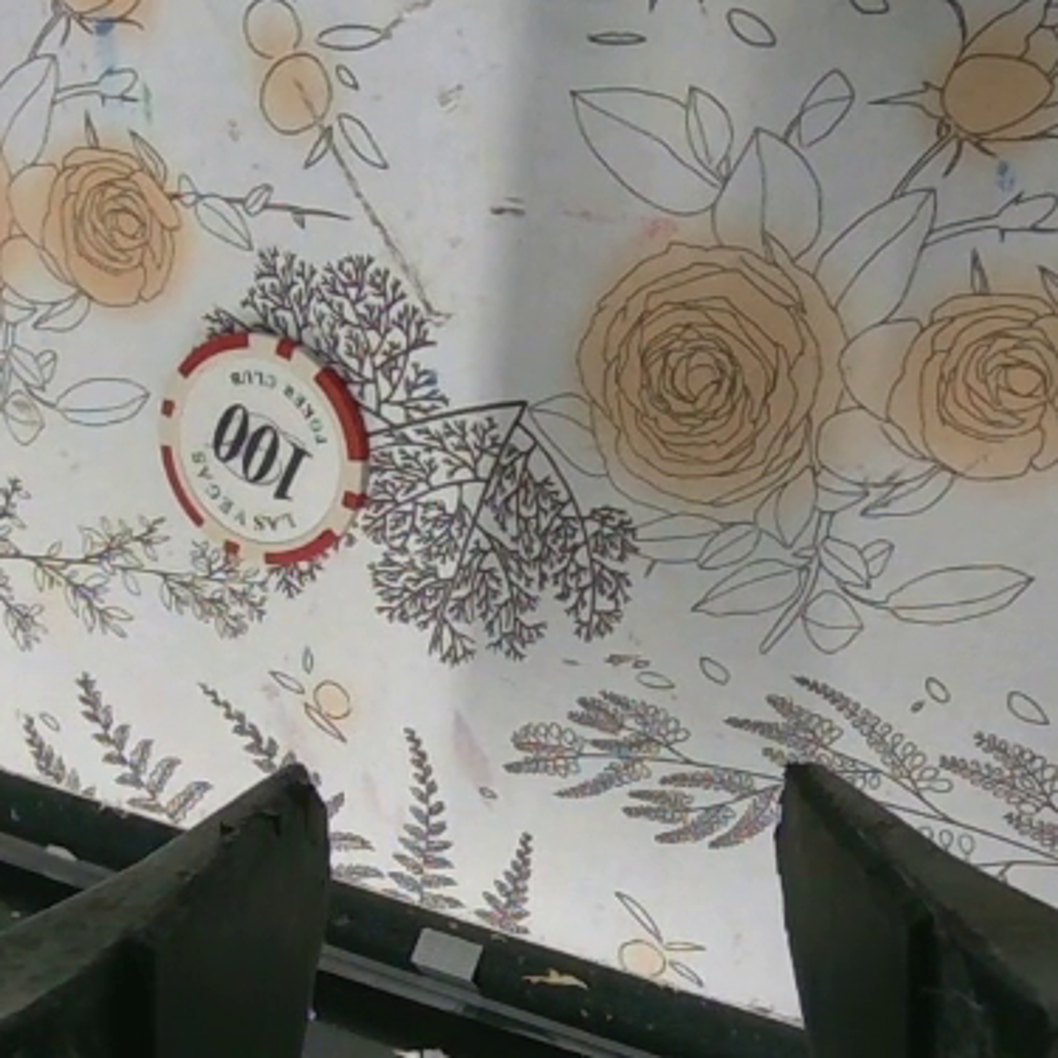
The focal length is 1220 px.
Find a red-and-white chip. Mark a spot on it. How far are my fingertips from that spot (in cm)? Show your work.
Where the fingertips would meet: at (552, 793), depth ≈ 14.9 cm
Red-and-white chip: at (260, 424), depth ≈ 20.9 cm
Forward = object depth − fingertip depth = 20.9 − 14.9 = 6.0 cm
Right of the fingertips ≈ -5.0 cm
Down from the fingertips ≈ -5.6 cm
Total distance = √(forward² + right² + down²) = √(6.0² + (-5.0)² + (-5.6)²) = 9.6 cm
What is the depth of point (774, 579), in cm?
18.9
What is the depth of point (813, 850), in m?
0.13
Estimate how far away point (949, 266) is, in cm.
16.7
